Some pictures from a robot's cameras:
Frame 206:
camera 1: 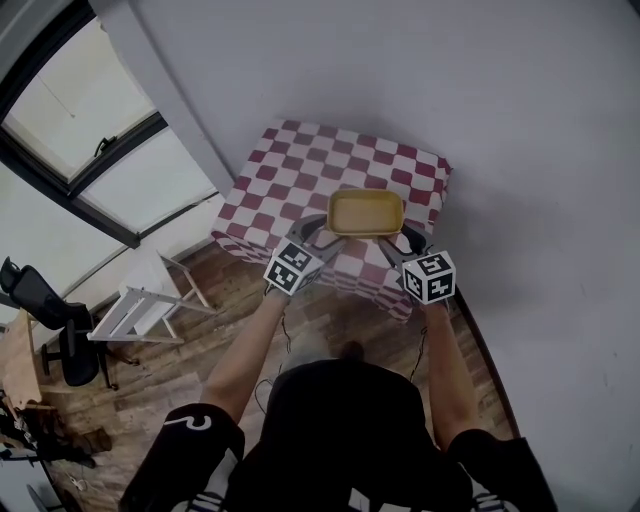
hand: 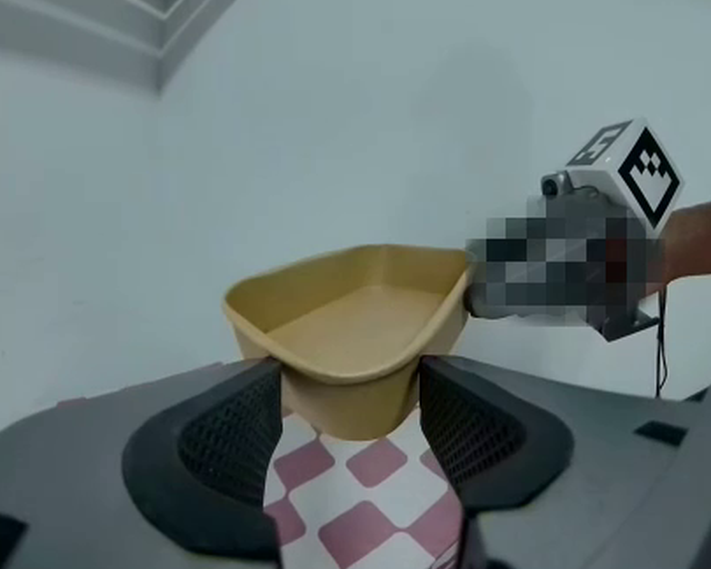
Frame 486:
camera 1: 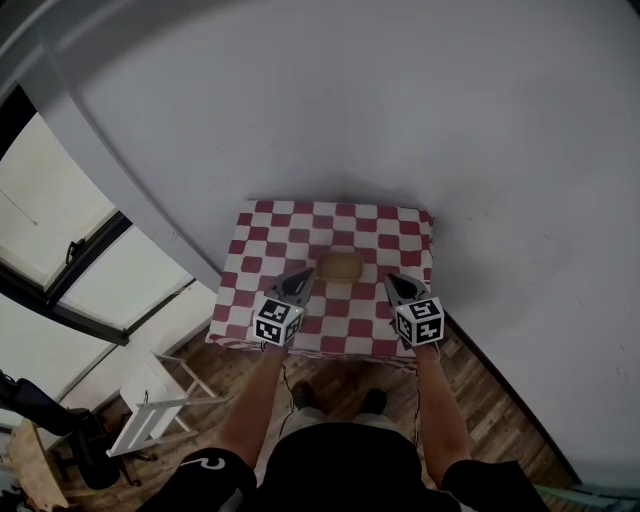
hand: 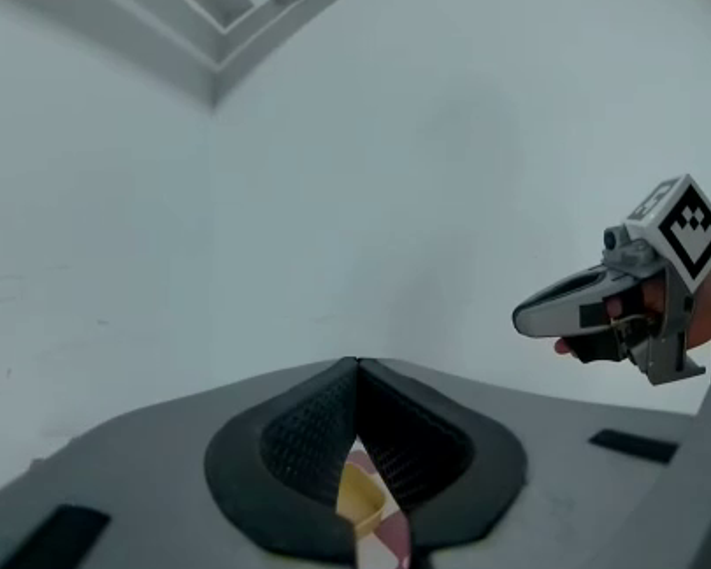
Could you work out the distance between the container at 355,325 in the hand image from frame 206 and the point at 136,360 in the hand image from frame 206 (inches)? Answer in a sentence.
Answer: It comes to 37.7 in.
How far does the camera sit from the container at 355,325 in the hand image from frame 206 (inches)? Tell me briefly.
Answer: Roughly 6.1 in.
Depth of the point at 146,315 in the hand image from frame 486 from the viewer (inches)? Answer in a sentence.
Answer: It's roughly 24.6 in from the lens.
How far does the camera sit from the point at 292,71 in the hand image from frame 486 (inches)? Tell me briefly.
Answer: Estimated at 26.3 in.
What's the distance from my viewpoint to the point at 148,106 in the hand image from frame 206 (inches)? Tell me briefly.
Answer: Depth: 26.1 in.
